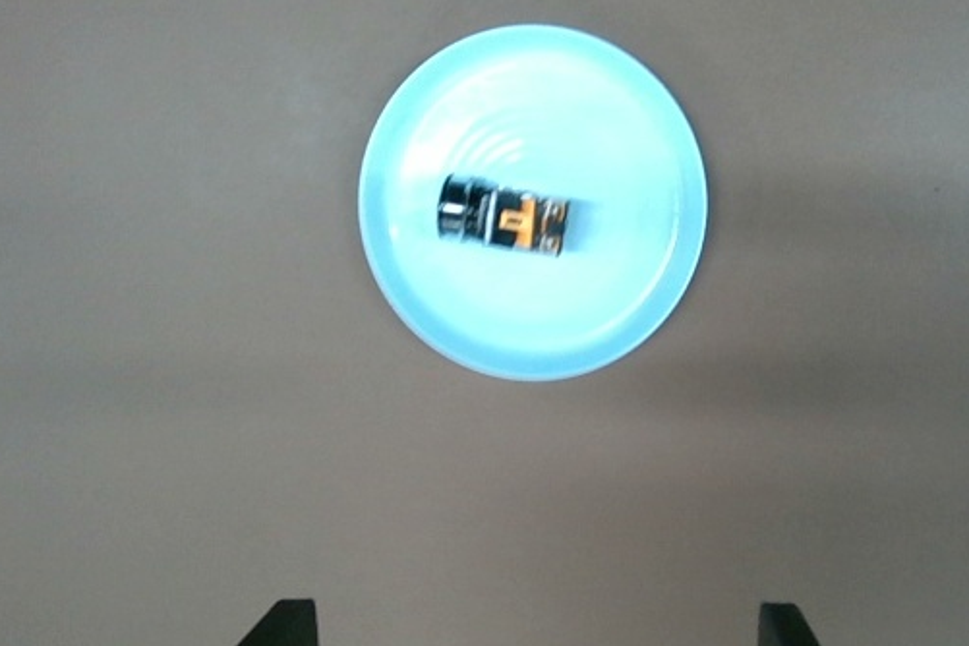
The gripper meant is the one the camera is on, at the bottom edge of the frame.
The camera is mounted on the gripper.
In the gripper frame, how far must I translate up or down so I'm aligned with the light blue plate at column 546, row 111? 174 millimetres up.
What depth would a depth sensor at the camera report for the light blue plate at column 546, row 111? 399 millimetres.
